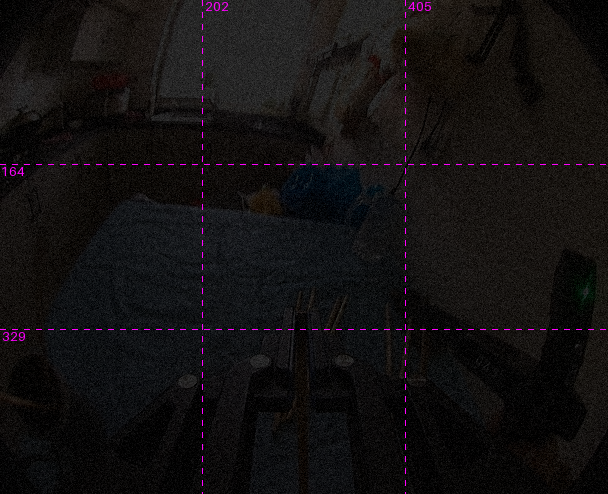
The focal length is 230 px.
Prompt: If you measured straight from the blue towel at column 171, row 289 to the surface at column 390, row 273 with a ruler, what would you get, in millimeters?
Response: 464 mm

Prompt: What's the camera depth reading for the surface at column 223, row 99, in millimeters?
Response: 1534 mm

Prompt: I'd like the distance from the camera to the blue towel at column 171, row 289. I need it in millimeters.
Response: 322 mm

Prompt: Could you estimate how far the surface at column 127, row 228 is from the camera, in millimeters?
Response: 387 mm

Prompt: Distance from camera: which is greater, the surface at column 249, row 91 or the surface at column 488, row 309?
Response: the surface at column 249, row 91

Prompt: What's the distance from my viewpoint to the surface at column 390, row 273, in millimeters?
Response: 529 mm

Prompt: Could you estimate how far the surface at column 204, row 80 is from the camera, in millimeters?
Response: 1195 mm

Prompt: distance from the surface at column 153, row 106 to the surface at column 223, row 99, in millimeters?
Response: 596 mm

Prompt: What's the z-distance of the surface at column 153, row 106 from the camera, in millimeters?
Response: 1168 mm

